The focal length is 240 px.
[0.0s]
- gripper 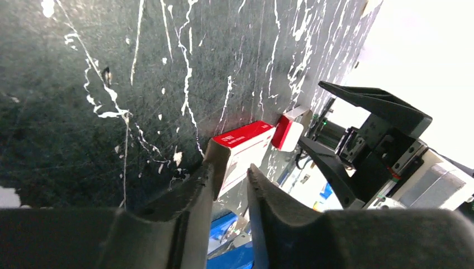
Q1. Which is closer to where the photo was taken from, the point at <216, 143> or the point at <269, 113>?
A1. point at <216, 143>

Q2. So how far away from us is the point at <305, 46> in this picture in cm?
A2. 20.7

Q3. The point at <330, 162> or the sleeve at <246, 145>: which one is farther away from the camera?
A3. point at <330, 162>

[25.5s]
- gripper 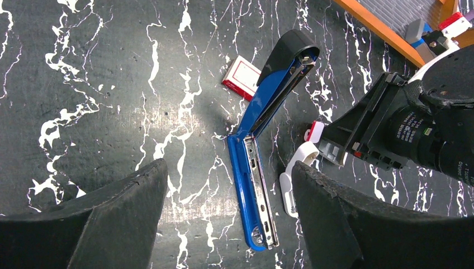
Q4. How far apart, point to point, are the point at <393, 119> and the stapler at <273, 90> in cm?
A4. 13.9

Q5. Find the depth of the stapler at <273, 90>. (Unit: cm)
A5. 21.0

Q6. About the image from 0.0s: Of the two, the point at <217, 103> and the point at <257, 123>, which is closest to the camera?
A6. point at <217, 103>

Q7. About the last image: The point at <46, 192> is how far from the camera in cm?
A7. 23.1

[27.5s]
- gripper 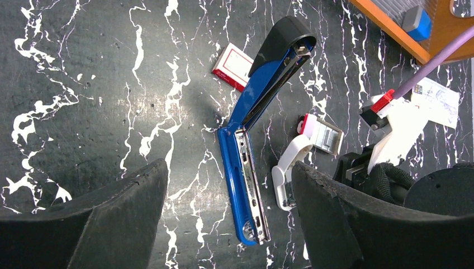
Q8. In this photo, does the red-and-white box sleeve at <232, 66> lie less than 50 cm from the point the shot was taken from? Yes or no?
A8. Yes.

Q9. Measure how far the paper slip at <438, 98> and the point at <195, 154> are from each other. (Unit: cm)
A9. 54.4

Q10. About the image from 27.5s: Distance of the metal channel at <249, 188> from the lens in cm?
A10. 28.2

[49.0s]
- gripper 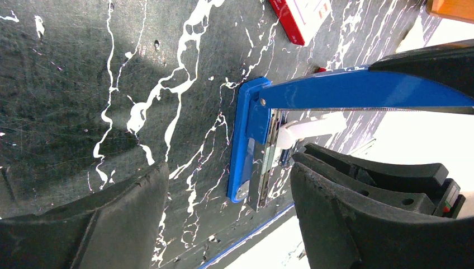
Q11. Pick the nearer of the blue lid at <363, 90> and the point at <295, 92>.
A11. blue lid at <363, 90>

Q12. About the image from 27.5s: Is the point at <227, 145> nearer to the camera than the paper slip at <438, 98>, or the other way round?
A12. point at <227, 145>

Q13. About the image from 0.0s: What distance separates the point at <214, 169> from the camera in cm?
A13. 14.4

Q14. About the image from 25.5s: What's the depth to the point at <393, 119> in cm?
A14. 25.0

